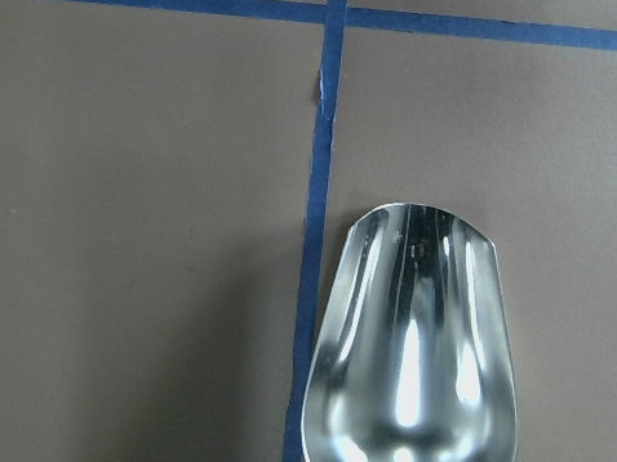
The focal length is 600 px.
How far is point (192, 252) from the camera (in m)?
0.311
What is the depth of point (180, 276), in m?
0.311
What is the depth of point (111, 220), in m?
0.312
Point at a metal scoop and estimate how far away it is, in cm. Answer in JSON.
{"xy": [404, 403], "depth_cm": 28.8}
